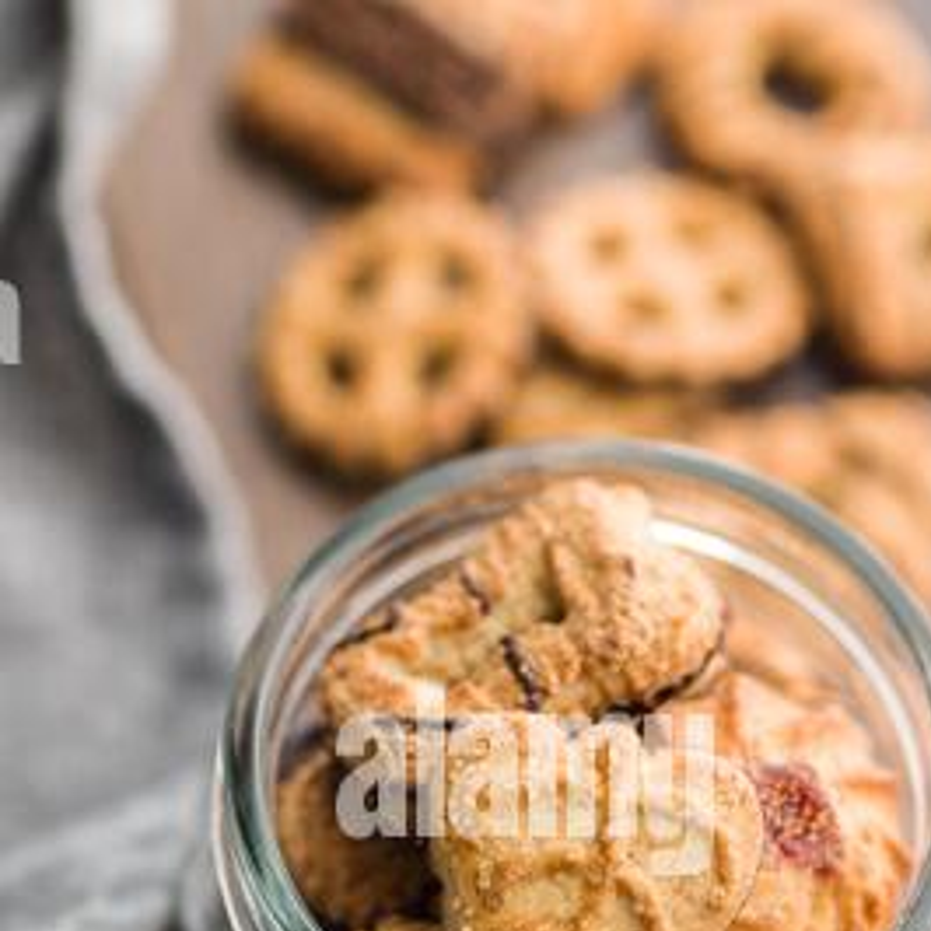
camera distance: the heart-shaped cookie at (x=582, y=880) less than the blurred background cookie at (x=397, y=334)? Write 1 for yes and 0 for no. 1
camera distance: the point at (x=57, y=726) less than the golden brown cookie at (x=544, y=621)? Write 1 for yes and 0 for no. 0
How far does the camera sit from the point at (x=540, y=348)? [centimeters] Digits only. 65.8
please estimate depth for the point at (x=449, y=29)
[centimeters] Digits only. 65.9
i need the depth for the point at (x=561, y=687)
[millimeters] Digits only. 468
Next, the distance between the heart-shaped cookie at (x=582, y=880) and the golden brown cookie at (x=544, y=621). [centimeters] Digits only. 3.7
